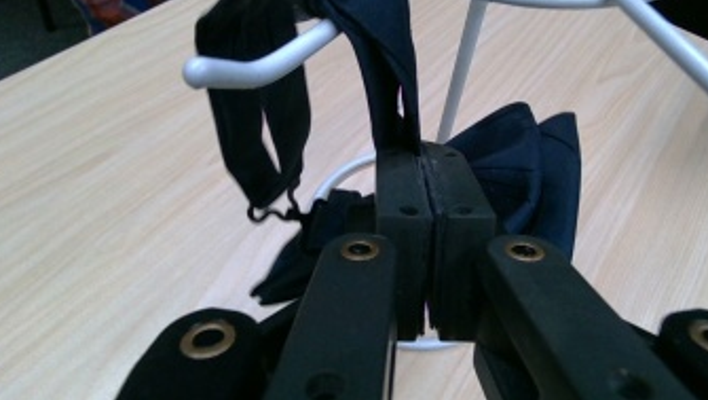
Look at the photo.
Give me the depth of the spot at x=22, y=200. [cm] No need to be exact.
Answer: The camera is 30 centimeters from the spot at x=22, y=200.
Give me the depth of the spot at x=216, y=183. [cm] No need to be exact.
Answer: The camera is 31 centimeters from the spot at x=216, y=183.
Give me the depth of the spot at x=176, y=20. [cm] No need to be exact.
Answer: The camera is 41 centimeters from the spot at x=176, y=20.
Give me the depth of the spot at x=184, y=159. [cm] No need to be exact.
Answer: The camera is 32 centimeters from the spot at x=184, y=159.
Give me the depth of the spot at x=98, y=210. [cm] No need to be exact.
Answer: The camera is 29 centimeters from the spot at x=98, y=210.
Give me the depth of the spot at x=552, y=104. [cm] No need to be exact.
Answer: The camera is 37 centimeters from the spot at x=552, y=104.
